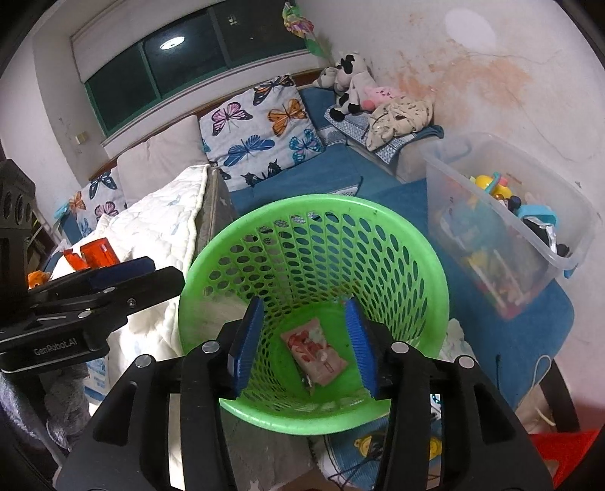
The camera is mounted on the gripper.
Of the spot at pixel <390, 311> and the spot at pixel <455, 312>, the one nearer the lens is the spot at pixel <390, 311>.
From where the picture was taken, the green perforated basket at pixel <435, 264> is about 20.3 cm away.
Between the green perforated basket at pixel <435, 264> and the spot at pixel <455, 312>, the distance is 32.4 cm.
In this image, the depth of the spot at pixel <447, 236> is roughly 51.0 cm.
The image puts the spot at pixel <205, 68> at a depth of 143.4 cm.
In the real scene, the spot at pixel <480, 228> and the spot at pixel <390, 311> are separated by 27.3 cm, point to point.
The image puts the spot at pixel <209, 75> at a depth of 148.0 cm.
For the spot at pixel <480, 228> versus the spot at pixel <195, 100>, the deeper object is the spot at pixel <195, 100>.
